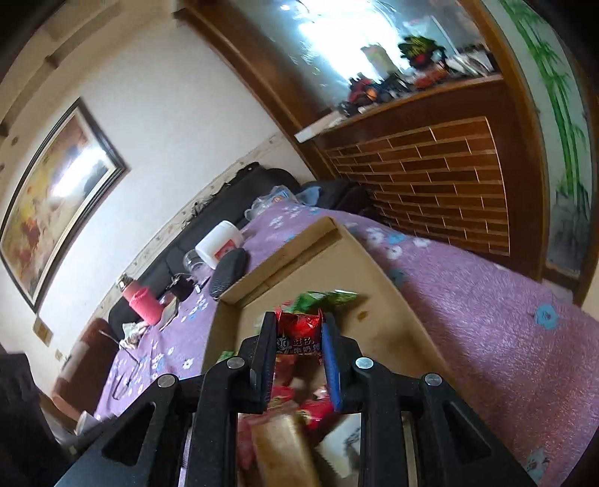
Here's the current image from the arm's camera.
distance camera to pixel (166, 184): 5 ft
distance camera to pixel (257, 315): 1 ft
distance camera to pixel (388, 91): 2 ft
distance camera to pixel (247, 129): 5 ft
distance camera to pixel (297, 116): 4 ft
